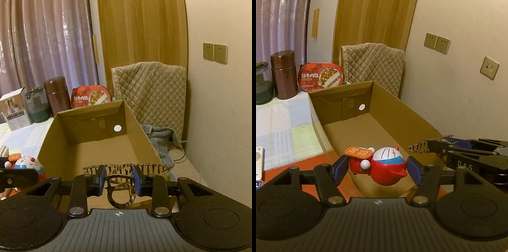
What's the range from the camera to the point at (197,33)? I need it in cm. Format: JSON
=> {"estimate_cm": 61.7}
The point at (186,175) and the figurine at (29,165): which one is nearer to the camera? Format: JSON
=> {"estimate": "figurine at (29,165)"}
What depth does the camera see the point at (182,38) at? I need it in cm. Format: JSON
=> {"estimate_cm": 69.7}
